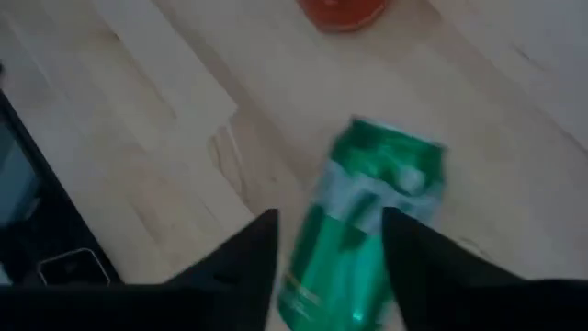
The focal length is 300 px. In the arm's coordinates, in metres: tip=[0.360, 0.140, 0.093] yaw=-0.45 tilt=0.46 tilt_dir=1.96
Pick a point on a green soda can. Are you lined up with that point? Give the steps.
Green soda can: pixel (382, 174)
Going straight down, the gripper lands at: (347, 201)
Gap right in the picture ≈ 0.016 m
Gap up in the picture ≈ 0.015 m
Picture right, in the arm's axes = (cos(yaw), sin(yaw)) = (cos(-0.45), sin(-0.45)) = (0.900, -0.435)
Picture up, in the arm's axes = (-sin(yaw), cos(yaw)) = (0.435, 0.900)
Move = gap right × picture right + gap up × picture up = 0.016 × (0.900, -0.435) + 0.015 × (0.435, 0.900) = (0.021, 0.007) m
Goal = tip + move = (0.360, 0.140) + (0.021, 0.007) = (0.381, 0.147) m
Length of the move = √(0.021² + 0.007²) = 0.022 m
Lined up (within 0.02 m)? 0.022 ≥ 0.02, so no
